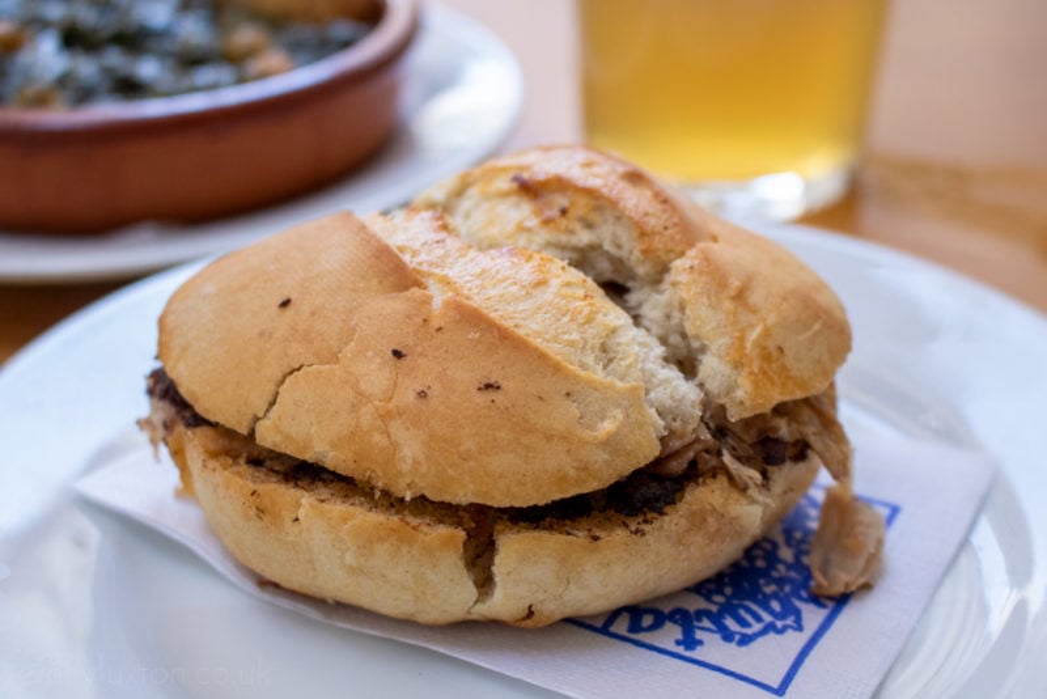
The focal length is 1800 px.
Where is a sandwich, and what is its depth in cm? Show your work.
Position in the image: (512, 397)
Endpoints: (151, 402), (831, 397)
Size in the image = sqrt((831 - 151)^2 + (402 - 397)^2) = 680 px
Physical size: about 11.3 cm
Depth = focal length * physical size / size in the image = 1800 * 11.3 / 680 = 29.9 cm
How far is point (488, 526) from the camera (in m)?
0.294
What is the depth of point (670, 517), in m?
0.295
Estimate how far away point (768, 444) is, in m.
0.311
